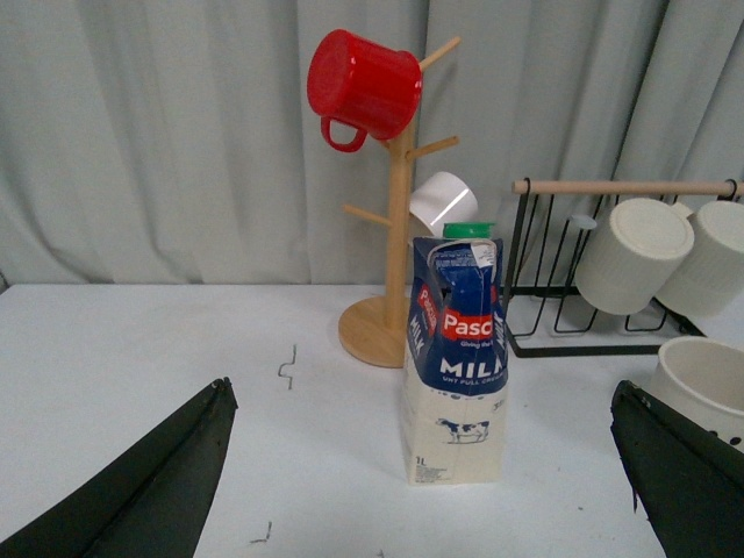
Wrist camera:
**Would the cup be right of centre in a horizontally flipped copy of this image?**
no

**Seen from the camera, does reaching the wooden mug tree from its left put the hand between the cup and the wooden mug tree?**
no

**With equal real widths, which would appear narrower in the image: the wooden mug tree or the red mug located at (x=363, y=84)?**
the wooden mug tree

**If a second camera were placed far out along the first camera's view direction, facing back at it, which object would it see as more distant, the red mug located at (x=363, y=84) or the wooden mug tree?**
the red mug

